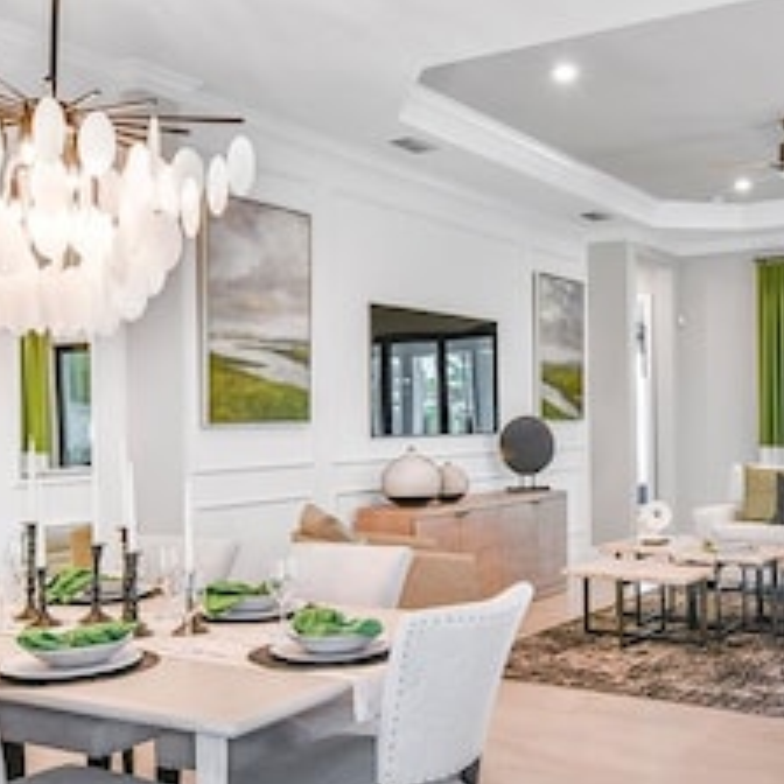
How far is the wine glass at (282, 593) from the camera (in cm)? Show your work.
Edges: (278, 560), (286, 630)
Actual span ≈ 18.5 cm
Span in the image = √((286 − 278)² + (630 − 560)²) = 70 px
Focal length ≈ 1090 px
Distance from the camera = focal length × actual span ÷ span in the image = 1090 × 18.5 ÷ 70 = 288.1 cm
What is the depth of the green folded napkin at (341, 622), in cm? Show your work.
Edges: (289, 619), (384, 625)
Actual span ≈ 21.0 cm
Span in the image = √((384 − 289)² + (625 − 619)²) = 95 px
Distance from the camera = focal length × actual span ÷ span in the image = 1090 × 21.0 ÷ 95 = 240.9 cm
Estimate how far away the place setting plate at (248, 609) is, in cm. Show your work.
Edges: (203, 609), (284, 609)
Actual span ≈ 21.0 cm
Span in the image = 284 − 203 = 81 px
Distance from the camera = focal length × actual span ÷ span in the image = 1090 × 21.0 ÷ 81 = 282.6 cm
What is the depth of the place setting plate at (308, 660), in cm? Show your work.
Edges: (254, 652), (389, 651)
Actual span ≈ 29.2 cm
Span in the image = √((389 − 254)² + (652 − 651)²) = 135 px
Distance from the camera = focal length × actual span ÷ span in the image = 1090 × 29.2 ÷ 135 = 235.8 cm
